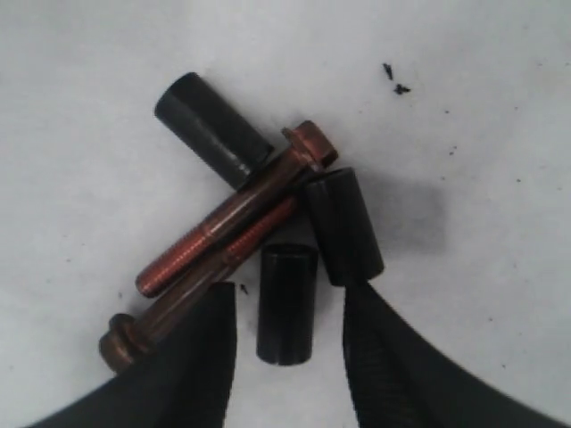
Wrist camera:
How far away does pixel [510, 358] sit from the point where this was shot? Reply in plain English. The z-distance from the camera to pixel [510, 358] is 152 mm.
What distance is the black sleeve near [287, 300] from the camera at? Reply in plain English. In camera coordinates, the black sleeve near [287, 300] has a depth of 131 mm.
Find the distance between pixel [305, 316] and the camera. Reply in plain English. Judging by eye, pixel [305, 316] is 133 mm from the camera.
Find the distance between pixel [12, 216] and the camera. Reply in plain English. In this image, the depth of pixel [12, 216] is roughly 138 mm.
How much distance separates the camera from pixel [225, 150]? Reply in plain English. Pixel [225, 150] lies at roughly 127 mm from the camera.
